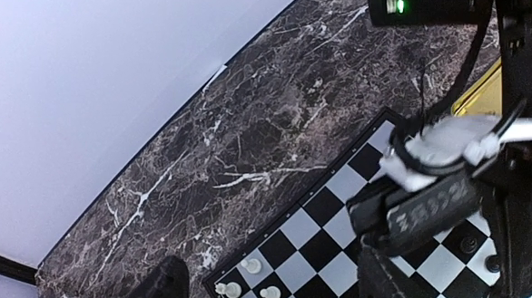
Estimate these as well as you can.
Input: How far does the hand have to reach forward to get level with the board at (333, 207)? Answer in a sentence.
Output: In the gripper's forward direction, the gap from the tips to the board at (333, 207) measures 16.1 cm.
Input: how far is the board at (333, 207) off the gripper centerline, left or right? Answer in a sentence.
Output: The left/right gap between the gripper fingers and the board at (333, 207) measures 6.2 cm right.
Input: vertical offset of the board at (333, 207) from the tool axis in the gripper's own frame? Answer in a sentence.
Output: The up/down move of the end effector in its own frame that lines it up with the board at (333, 207) is 12.3 cm down.
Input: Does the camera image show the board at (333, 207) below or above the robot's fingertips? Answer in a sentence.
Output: In the camera image, the board at (333, 207) is above the robot's fingertips.
